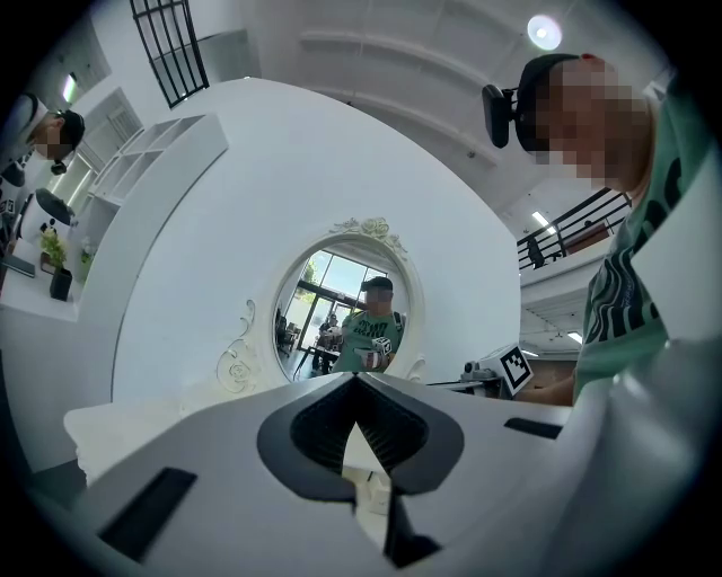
depth to the spot at [293, 237] = 0.571m
distance between the spot at [476, 380] and the spot at [293, 237] = 0.639m
camera depth of the spot at [470, 163] = 3.296m
the spot at [476, 380] range from camera = 0.217m
sensor-to-spot at [214, 385] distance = 0.394m
which nearer the spot at [331, 299] or the spot at [505, 264] = The spot at [331, 299]
the spot at [487, 309] camera range = 0.693m
range the spot at [505, 264] to the spot at [331, 299] = 0.983m
